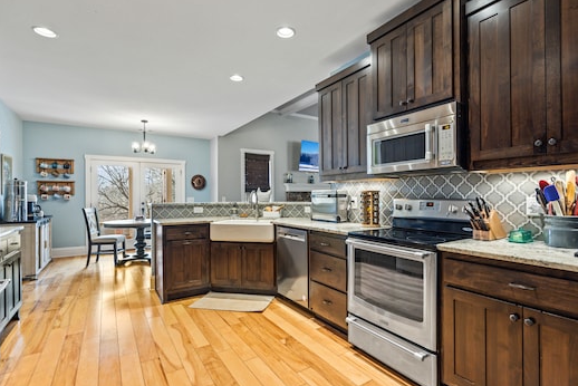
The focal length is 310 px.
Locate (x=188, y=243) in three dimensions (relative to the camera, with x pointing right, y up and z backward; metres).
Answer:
(-1.13, -0.57, -3.53)

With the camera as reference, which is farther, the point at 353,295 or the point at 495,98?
the point at 353,295

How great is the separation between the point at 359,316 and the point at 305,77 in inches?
107

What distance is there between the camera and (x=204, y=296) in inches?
142

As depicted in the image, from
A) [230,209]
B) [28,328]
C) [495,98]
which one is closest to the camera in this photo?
[495,98]

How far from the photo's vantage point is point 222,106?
4.85 m

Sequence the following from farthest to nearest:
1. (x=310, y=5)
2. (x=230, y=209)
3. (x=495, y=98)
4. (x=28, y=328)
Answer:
1. (x=230, y=209)
2. (x=28, y=328)
3. (x=310, y=5)
4. (x=495, y=98)

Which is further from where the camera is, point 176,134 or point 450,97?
point 176,134

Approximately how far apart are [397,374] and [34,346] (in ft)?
9.02

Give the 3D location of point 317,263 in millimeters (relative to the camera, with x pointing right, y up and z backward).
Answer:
(267, -652, -2838)

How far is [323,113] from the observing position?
10.7ft

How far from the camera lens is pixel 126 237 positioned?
667cm

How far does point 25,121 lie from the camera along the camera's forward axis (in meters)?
5.84

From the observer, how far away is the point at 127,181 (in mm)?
6760

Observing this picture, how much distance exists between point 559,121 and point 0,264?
4048 mm

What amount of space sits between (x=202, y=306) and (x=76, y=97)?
3.47 metres

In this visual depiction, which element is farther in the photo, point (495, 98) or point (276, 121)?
point (276, 121)

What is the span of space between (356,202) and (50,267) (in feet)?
17.1

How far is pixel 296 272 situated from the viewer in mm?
3110

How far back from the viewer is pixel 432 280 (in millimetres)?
1777

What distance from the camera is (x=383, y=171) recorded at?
2404mm

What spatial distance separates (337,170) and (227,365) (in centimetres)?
191

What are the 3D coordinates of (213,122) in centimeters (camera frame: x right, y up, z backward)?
(-140, 133, -582)
